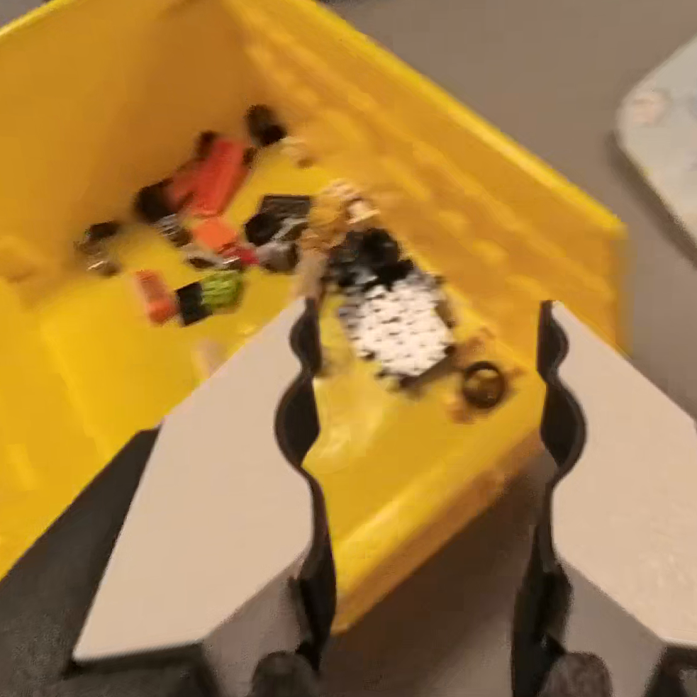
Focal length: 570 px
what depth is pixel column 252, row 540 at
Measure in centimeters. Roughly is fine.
Looks like 8 cm.
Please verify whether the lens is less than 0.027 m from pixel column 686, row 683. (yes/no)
no
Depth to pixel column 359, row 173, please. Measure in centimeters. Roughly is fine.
It's 30 cm away.
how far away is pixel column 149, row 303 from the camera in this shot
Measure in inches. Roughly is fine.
Roughly 12 in.
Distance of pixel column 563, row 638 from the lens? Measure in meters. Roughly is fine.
I'd estimate 0.07 m.
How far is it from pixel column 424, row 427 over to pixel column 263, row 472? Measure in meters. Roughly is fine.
roughly 0.17 m
